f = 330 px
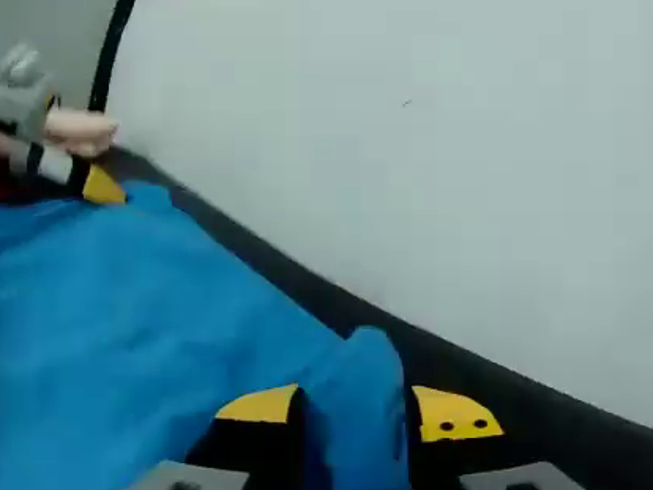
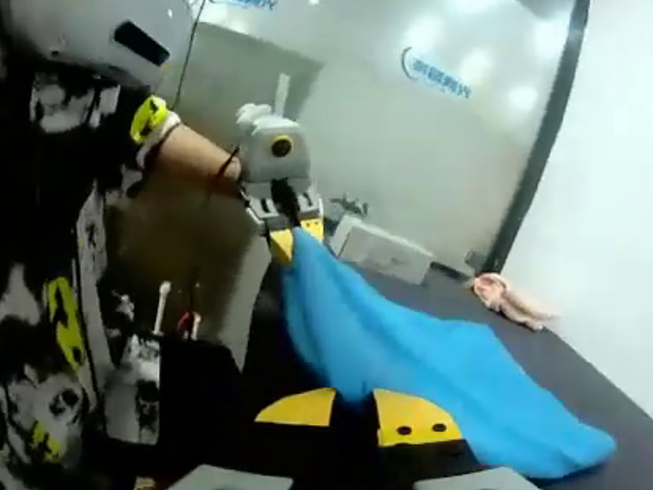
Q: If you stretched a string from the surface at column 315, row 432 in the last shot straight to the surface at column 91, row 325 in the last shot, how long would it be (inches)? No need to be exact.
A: 12 inches.
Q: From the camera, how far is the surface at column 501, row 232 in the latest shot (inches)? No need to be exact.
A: 40 inches.
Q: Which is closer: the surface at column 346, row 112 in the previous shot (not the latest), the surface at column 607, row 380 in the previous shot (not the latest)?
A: The surface at column 607, row 380 in the previous shot (not the latest).
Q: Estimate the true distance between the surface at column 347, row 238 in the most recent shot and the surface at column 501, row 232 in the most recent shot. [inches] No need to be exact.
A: 27 inches.
